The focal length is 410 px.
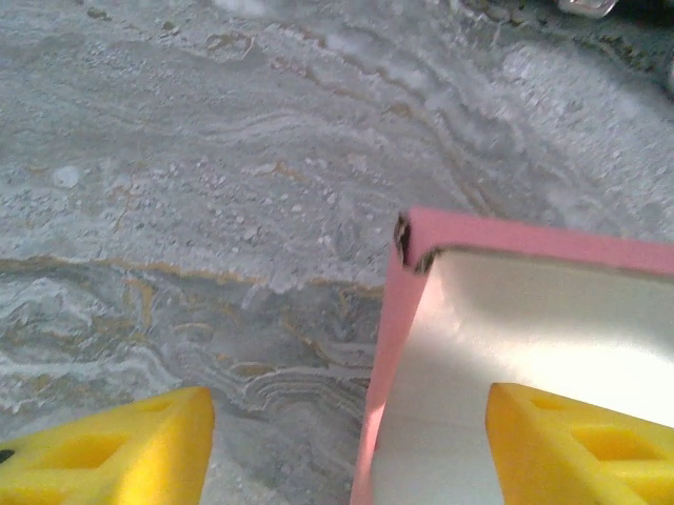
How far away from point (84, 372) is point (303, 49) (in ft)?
0.557

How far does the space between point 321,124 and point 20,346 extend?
153 millimetres

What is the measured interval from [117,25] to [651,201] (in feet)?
0.867

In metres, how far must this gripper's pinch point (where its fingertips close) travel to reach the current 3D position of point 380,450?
0.079

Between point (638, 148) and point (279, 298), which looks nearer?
point (279, 298)

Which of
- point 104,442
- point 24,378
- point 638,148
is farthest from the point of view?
point 638,148

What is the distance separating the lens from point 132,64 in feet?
0.622

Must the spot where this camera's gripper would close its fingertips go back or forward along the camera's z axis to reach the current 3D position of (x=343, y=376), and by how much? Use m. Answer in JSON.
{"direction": "forward", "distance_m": 0.072}

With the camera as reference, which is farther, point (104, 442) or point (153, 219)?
point (153, 219)

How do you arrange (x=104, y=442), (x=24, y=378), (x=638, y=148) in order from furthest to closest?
(x=638, y=148) > (x=24, y=378) > (x=104, y=442)

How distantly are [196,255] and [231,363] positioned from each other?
4.7 cm

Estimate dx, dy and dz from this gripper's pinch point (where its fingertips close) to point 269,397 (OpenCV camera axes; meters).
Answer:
(-0.030, 0.021, 0.069)

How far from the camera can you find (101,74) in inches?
7.38

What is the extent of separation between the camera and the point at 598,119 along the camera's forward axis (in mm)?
198

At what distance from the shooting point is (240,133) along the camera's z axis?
7.29 inches

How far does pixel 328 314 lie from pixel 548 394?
3.92 inches

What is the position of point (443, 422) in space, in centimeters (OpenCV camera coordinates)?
(3.9, 6.6, 16.0)

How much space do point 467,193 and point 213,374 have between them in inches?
5.21

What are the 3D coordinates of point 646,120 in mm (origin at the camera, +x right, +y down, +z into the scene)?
(149, -65, 200)

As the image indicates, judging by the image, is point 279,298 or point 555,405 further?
point 279,298

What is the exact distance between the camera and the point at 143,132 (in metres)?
0.182

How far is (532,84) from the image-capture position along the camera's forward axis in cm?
20.0

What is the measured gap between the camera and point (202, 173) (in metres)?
0.180

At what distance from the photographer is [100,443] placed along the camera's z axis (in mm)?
72

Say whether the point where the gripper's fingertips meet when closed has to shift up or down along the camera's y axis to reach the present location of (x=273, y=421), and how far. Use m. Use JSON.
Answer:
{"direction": "down", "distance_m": 0.030}

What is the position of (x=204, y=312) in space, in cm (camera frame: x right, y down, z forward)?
(-5.6, 2.4, 16.7)

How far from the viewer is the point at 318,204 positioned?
18.0 cm
